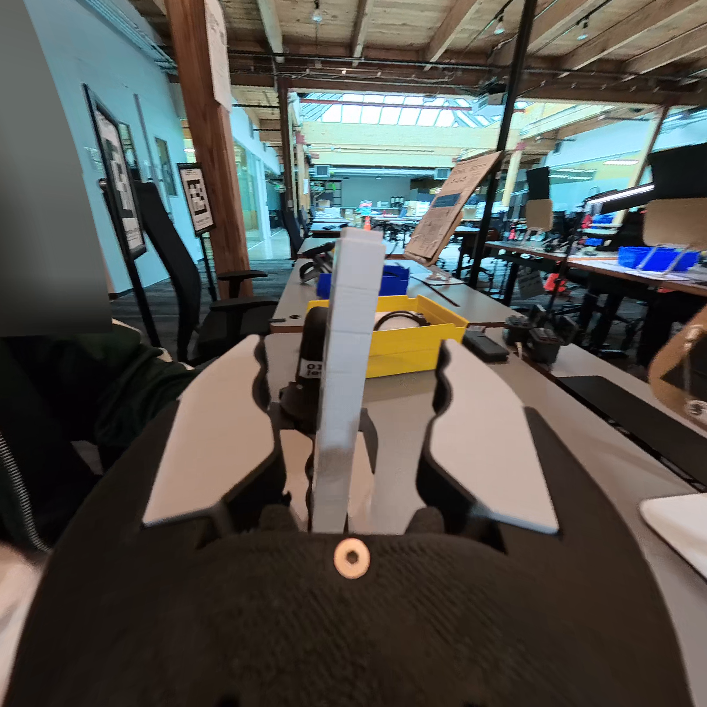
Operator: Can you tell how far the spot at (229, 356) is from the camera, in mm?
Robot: About 109 mm.
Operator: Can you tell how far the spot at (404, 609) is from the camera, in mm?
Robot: About 45 mm.
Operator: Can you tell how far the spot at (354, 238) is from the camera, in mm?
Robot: About 117 mm.
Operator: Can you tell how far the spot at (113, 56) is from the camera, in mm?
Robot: About 3514 mm.
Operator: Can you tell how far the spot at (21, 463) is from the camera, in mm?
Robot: About 253 mm.
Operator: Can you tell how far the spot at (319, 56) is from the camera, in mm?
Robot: About 4504 mm.
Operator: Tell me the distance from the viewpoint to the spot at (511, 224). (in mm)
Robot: About 3720 mm.
